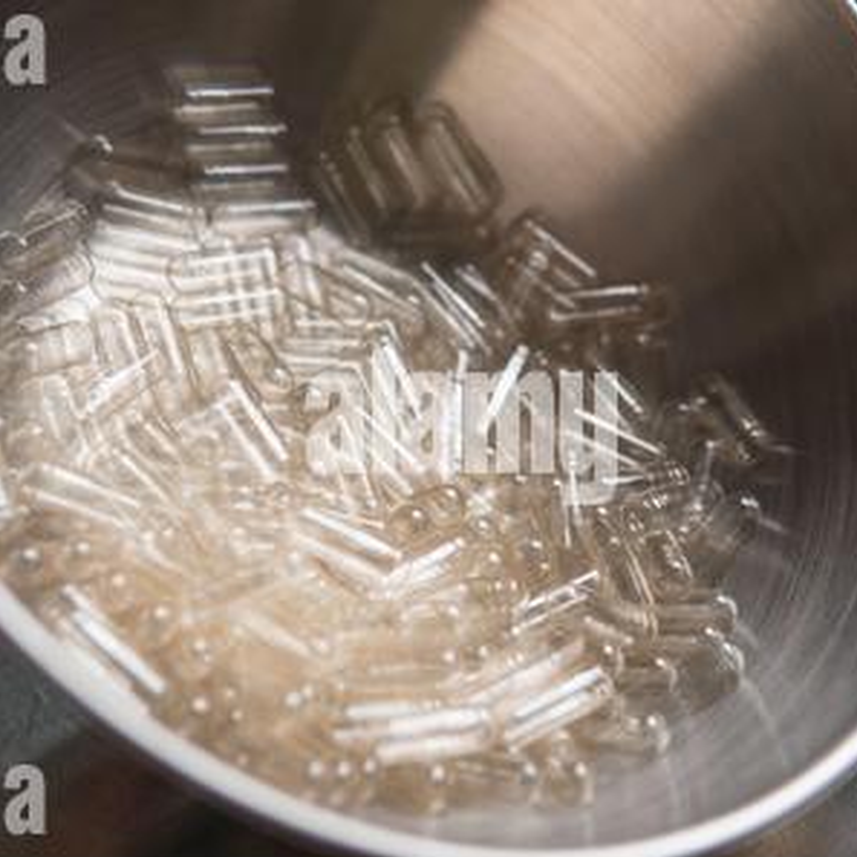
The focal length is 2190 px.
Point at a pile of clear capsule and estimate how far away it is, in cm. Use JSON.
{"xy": [341, 564], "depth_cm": 37.3}
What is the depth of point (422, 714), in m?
0.352
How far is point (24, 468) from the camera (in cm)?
36.2
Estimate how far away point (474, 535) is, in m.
0.388
